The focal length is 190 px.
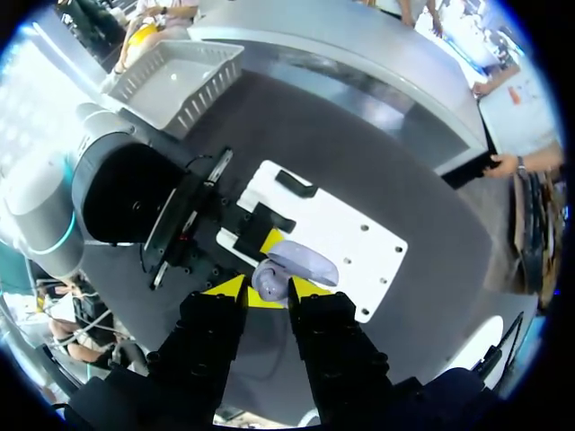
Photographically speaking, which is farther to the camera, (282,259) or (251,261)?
(251,261)

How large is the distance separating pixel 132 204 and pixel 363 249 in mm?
302

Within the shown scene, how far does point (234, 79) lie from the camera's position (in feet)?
1.119

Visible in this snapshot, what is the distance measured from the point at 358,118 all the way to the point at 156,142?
0.419m

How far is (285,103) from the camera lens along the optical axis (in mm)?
330

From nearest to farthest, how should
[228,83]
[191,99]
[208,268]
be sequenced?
[208,268] → [191,99] → [228,83]

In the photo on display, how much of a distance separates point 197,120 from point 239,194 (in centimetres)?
18.7

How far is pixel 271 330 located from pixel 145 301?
0.837 ft

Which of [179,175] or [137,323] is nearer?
[179,175]

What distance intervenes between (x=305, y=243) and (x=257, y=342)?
0.193 meters

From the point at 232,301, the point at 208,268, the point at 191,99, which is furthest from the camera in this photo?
the point at 191,99

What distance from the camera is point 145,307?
0.281 m

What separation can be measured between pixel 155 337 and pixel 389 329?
465mm

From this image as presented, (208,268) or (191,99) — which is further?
(191,99)

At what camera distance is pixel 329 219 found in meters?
0.289

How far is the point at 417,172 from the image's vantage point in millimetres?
299

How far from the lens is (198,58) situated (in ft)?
1.154

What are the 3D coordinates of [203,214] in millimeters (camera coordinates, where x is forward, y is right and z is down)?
(138, -56, 3)

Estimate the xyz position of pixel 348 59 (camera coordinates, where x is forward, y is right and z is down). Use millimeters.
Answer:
(351, 185, -389)

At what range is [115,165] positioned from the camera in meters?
0.072

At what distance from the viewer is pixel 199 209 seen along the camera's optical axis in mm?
133

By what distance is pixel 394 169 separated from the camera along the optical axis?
0.991ft

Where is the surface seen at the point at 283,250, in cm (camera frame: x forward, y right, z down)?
(10.9, 0.4, 2.3)
